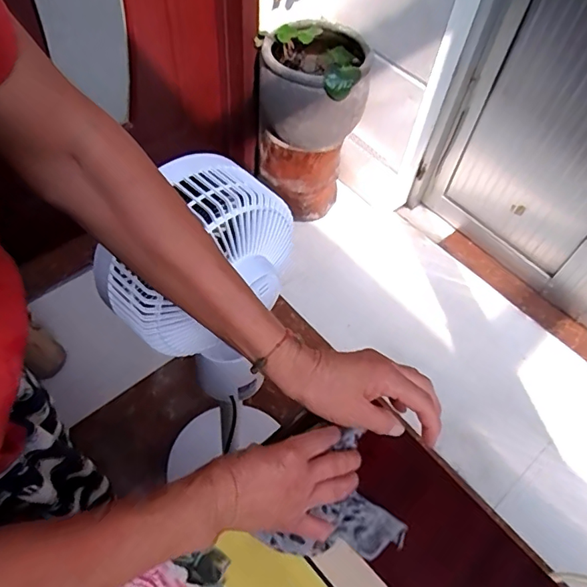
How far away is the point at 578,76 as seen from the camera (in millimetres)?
1272

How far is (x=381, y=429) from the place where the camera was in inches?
15.17

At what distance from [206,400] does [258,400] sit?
135 mm

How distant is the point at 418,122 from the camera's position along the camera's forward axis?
1463 millimetres

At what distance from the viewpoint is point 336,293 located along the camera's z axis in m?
1.492

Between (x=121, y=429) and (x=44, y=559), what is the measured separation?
3.296 feet

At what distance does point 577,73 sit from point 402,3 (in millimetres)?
488

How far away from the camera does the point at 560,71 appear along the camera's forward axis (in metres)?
1.307

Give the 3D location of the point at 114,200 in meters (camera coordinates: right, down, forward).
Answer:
(-0.122, -0.063, 0.336)

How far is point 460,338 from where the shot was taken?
1440mm

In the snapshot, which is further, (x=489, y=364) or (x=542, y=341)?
(x=542, y=341)

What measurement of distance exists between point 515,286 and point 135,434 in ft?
4.085

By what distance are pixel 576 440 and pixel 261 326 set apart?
1520mm

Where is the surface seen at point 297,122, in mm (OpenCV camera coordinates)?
(11, -490, 1416)

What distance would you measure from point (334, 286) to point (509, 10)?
860 mm

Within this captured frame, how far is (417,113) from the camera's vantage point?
144.0 centimetres

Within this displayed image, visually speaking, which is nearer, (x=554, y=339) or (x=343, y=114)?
(x=343, y=114)

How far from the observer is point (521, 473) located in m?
1.216

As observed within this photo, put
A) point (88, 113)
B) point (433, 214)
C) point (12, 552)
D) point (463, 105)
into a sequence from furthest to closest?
point (433, 214), point (463, 105), point (88, 113), point (12, 552)

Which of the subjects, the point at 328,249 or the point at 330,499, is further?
the point at 328,249

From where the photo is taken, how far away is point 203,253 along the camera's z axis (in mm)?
358

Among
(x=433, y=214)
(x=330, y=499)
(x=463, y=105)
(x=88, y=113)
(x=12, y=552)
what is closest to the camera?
(x=12, y=552)

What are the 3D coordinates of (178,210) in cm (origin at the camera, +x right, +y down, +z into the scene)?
(-8.3, -6.0, 35.4)
